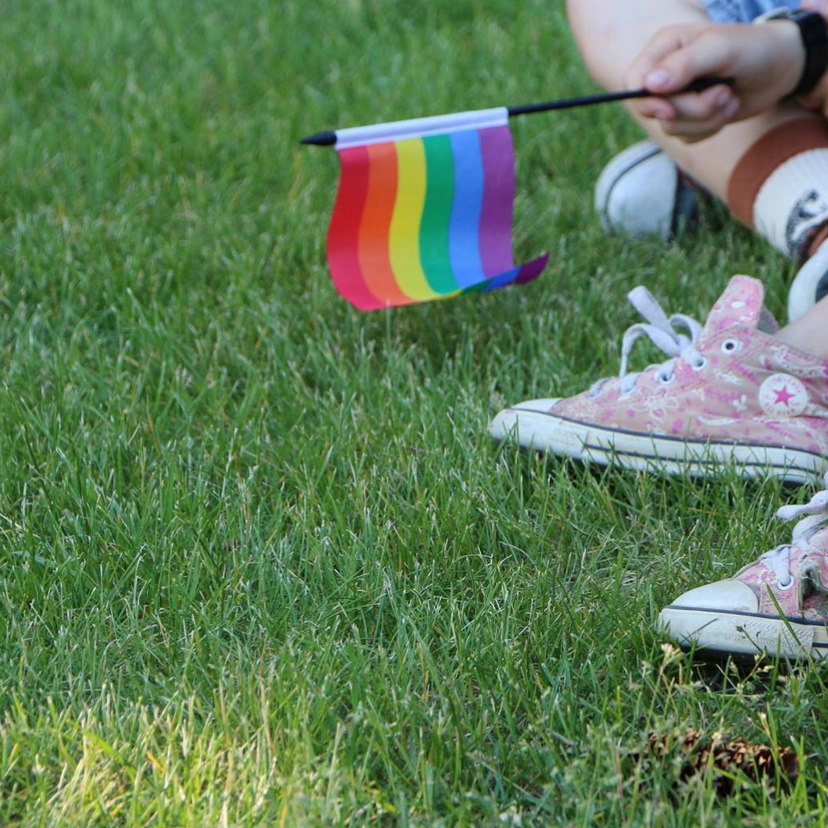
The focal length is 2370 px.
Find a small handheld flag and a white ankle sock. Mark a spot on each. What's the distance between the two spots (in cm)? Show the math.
Small handheld flag: pixel (430, 206), depth ≈ 154.6 cm
White ankle sock: pixel (798, 201), depth ≈ 161.3 cm
Offset across the image ≈ 24.9 cm
Depth offset = 161.3 − 154.6 = 6.7 cm
Distance = √(offset across the image² + depth offset²) = √(24.9² + 6.7²) = 25.8 cm
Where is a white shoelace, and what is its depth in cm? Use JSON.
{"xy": [823, 514], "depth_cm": 126.9}
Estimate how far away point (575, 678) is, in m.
1.233
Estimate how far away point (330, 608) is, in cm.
129.0
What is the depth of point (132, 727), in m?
1.195
